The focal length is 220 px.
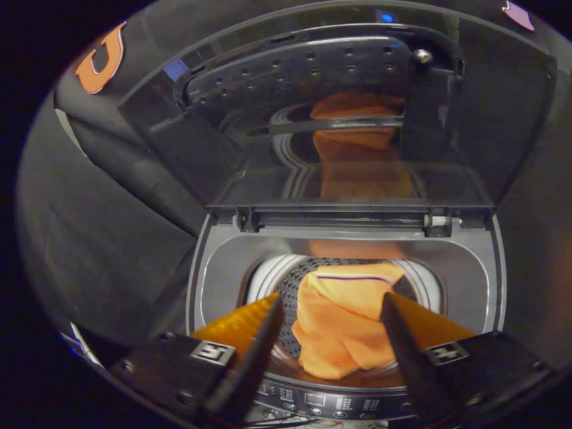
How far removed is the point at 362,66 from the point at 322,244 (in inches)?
7.93

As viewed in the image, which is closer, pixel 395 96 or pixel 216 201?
pixel 395 96

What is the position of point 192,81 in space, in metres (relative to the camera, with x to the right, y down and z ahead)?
(-0.084, -0.117, 0.126)

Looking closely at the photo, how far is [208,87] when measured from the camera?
0.428ft

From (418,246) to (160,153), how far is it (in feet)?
1.038

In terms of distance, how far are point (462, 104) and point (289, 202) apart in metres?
0.203

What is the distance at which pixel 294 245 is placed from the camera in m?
0.258

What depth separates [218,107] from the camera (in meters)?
0.147

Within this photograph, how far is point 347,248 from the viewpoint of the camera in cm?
22.8

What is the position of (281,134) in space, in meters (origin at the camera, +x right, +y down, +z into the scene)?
(-0.006, -0.073, 0.163)

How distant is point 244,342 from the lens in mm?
91

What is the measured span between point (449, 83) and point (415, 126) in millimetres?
48

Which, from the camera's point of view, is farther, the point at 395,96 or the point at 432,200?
the point at 432,200

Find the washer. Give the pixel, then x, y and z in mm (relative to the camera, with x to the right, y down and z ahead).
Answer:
[480, 276], at (177, 71, 131)

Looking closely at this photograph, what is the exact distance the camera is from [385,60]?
0.273 feet

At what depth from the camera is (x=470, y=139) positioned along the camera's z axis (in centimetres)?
10.5

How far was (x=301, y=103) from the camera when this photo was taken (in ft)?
0.432

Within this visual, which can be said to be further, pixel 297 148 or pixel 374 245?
pixel 374 245
